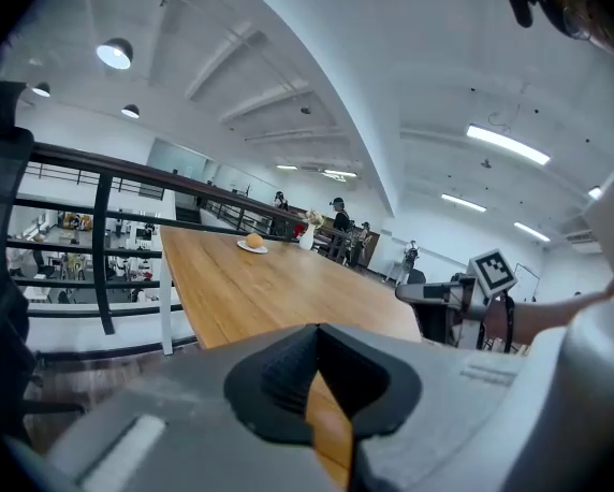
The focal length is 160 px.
What's the depth of pixel <189, 192> in this frame?
a. 69.1 in b. 43.9 in c. 27.8 in d. 17.7 in
=> c
please estimate depth for pixel <336, 168>
a. 205.3 in b. 100.9 in
=> a
What is the depth value of pixel <200, 323>?
a. 18.2 in b. 5.1 in c. 2.7 in d. 9.6 in
=> d
Quick one: depth of pixel <433, 295>?
a. 5.1 in b. 8.2 in c. 13.1 in
=> b
Tell me how far into the scene pixel <369, 204> sits, measured from the camera.
a. 213.4 in b. 130.8 in
=> a
How far away does pixel <193, 252> sit from the point where this was shot?
a. 19.4 in b. 39.7 in
=> a
Range to pixel <418, 167>?
a. 80.0 in b. 248.2 in c. 45.4 in d. 140.9 in
=> d
